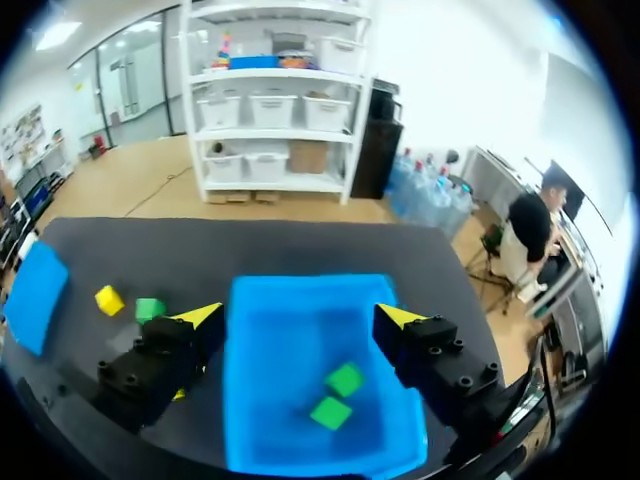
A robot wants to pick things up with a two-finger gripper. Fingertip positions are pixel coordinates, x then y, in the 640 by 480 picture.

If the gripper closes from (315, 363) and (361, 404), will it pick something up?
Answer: Yes

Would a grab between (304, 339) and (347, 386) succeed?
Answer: No

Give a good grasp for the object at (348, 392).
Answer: [[322, 397], [357, 367]]

